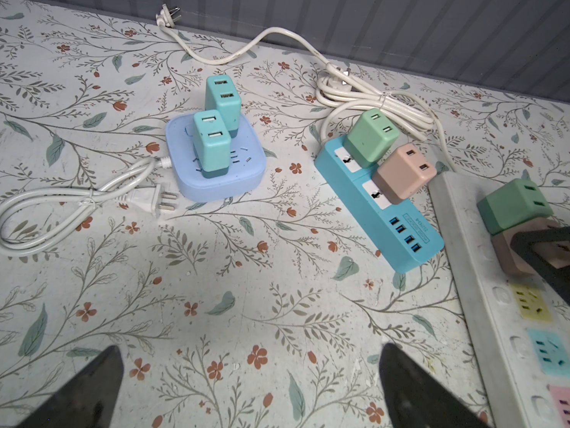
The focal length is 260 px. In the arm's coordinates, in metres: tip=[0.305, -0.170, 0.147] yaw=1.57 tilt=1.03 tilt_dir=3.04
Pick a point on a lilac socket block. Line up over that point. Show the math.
Lilac socket block: pixel (246, 171)
Spot straight below the gripper: (220, 373)
Offset right in the picture ~ 0.016 m
Offset up in the picture ~ 0.167 m
Picture right, in the arm's axes = (cos(yaw), sin(yaw)) = (cos(1.57), sin(1.57)) = (0.001, 1.000)
Picture up, in the arm's axes = (-sin(yaw), cos(yaw)) = (-1.000, 0.001)
Move = offset right * picture right + offset up * picture up = 0.016 * (0.001, 1.000) + 0.167 * (-1.000, 0.001) = (-0.167, 0.016) m
Goal = tip + move = (0.305, -0.170) + (-0.167, 0.016) = (0.138, -0.154) m
Length of the move = sqrt((-0.167)**2 + 0.016**2) = 0.168 m
Lined up to begin with (within 0.02 m)? 0.168 >= 0.02, so no
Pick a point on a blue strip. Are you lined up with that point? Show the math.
Blue strip: pixel (380, 204)
Spot straight below the gripper: (220, 373)
Offset right in the picture ~ 0.161 m
Offset up in the picture ~ 0.144 m
Picture right, in the arm's axes = (cos(yaw), sin(yaw)) = (cos(1.57), sin(1.57)) = (0.001, 1.000)
Picture up, in the arm's axes = (-sin(yaw), cos(yaw)) = (-1.000, 0.001)
Move = offset right * picture right + offset up * picture up = 0.161 * (0.001, 1.000) + 0.144 * (-1.000, 0.001) = (-0.144, 0.161) m
Goal = tip + move = (0.305, -0.170) + (-0.144, 0.161) = (0.161, -0.009) m
Length of the move = sqrt((-0.144)**2 + 0.161**2) = 0.216 m
Lined up (within 0.02 m)? 0.216 >= 0.02, so no
